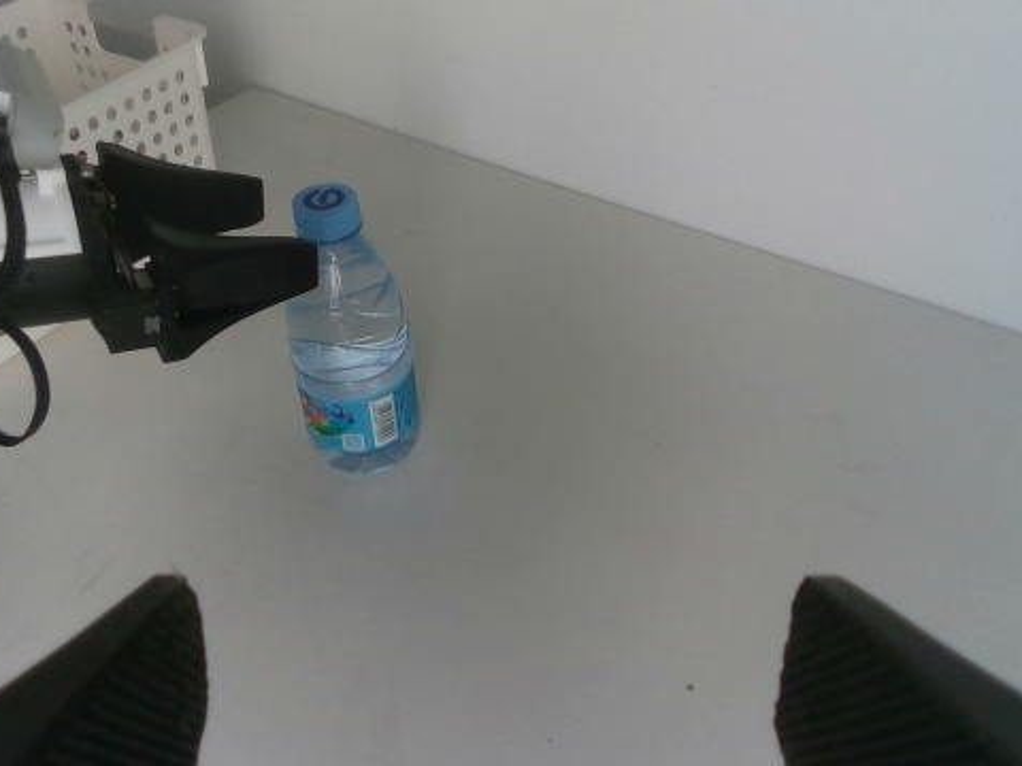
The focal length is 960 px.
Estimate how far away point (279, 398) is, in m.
0.594
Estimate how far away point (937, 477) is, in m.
0.511
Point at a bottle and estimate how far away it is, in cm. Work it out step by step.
Position in the image: (348, 320)
Endpoints: (290, 339), (403, 316)
Size in the image = sqrt((403 - 290)^2 + (339 - 316)^2) = 115 px
Actual size: about 5.8 cm
Depth = focal length * actual size / size in the image = 960 * 5.8 / 115 = 48.4 cm
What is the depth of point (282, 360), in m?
0.624
